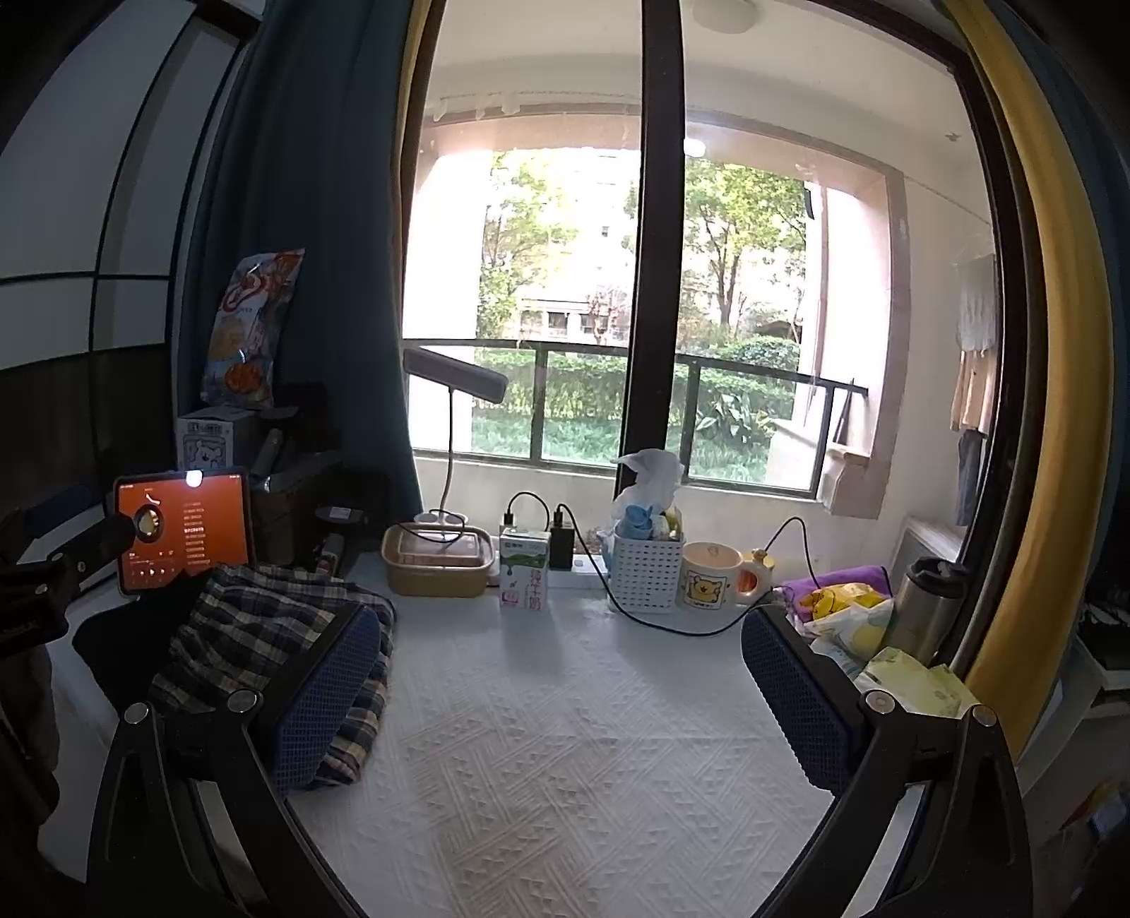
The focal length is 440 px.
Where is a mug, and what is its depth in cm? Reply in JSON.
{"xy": [715, 572], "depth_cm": 57.1}
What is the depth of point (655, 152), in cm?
54.1
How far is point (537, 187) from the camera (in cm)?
135.0
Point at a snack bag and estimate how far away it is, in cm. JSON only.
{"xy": [260, 288], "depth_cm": 59.3}
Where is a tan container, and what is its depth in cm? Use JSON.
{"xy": [425, 565], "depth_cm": 58.3}
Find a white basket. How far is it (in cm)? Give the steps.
Location: (645, 568)
Opposite edges: (611, 572), (678, 578)
Size in pixels = √((678 - 611)² + (578 - 572)²) = 67 px
Real size ≈ 9.4 cm
Depth = focal length × real size / size in pixels = 440 × 9.4 / 67 = 61.7 cm
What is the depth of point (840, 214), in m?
1.61
